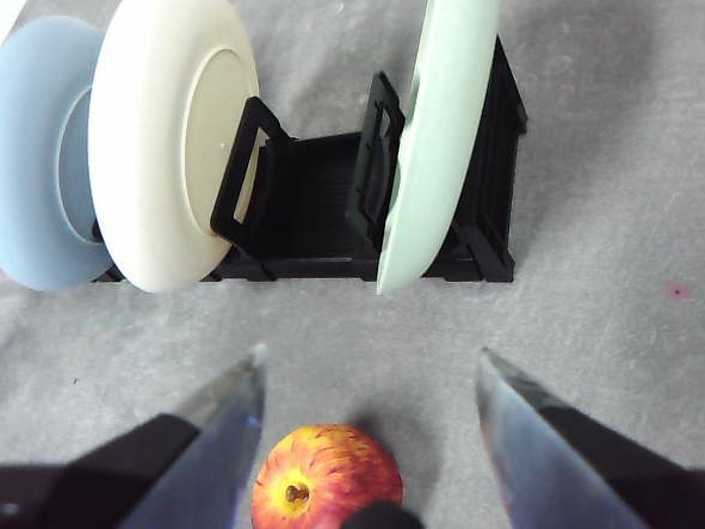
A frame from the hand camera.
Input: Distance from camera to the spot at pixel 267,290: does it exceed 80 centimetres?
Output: nope
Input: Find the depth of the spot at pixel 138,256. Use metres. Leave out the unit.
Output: 0.289
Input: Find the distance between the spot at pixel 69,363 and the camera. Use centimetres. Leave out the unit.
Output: 46.9
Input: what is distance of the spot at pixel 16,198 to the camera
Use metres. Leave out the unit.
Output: 0.306
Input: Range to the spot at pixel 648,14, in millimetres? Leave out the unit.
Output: 338
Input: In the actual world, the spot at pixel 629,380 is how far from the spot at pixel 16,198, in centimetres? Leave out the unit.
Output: 33.9
